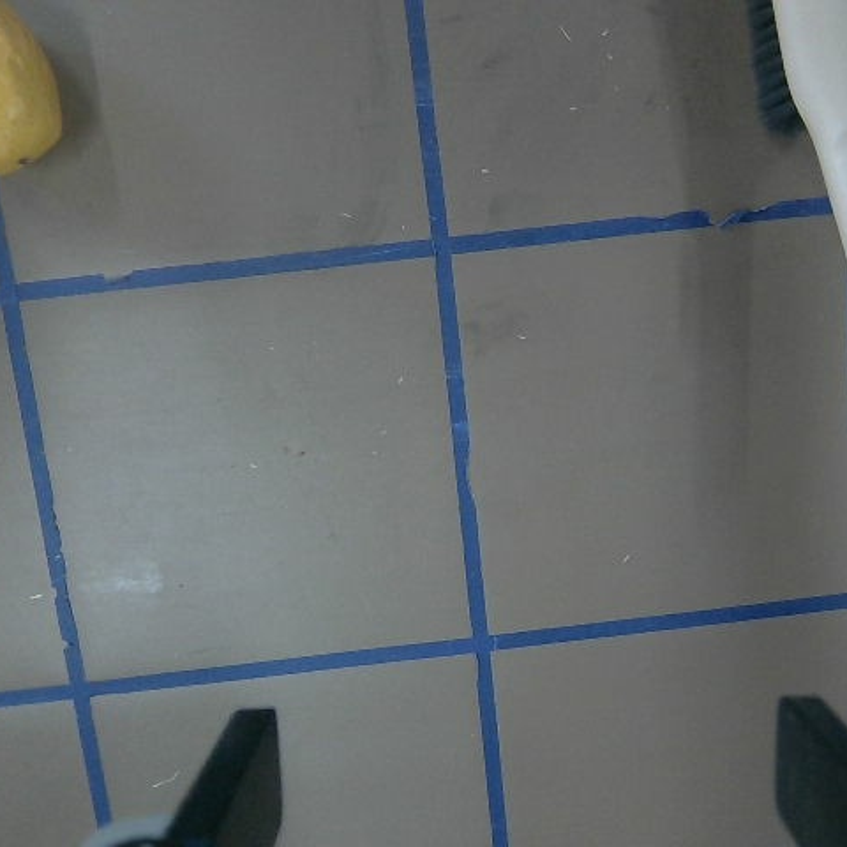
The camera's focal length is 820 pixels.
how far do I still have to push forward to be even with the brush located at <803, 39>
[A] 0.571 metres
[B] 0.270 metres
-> [B] 0.270 metres
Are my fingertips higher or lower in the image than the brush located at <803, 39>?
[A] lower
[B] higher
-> [A] lower
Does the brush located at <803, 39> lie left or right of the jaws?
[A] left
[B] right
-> [B] right
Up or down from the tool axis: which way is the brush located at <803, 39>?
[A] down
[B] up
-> [B] up
